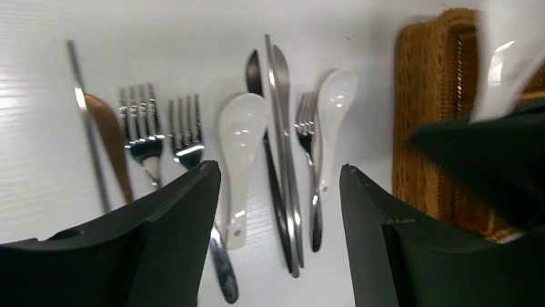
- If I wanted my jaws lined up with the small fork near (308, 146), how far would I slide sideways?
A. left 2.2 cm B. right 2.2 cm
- B. right 2.2 cm
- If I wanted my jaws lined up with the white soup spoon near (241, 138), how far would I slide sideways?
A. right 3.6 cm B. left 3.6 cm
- B. left 3.6 cm
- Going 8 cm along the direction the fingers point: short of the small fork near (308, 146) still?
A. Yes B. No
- A. Yes
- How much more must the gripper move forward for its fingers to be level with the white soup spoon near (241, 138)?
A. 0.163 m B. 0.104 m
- B. 0.104 m
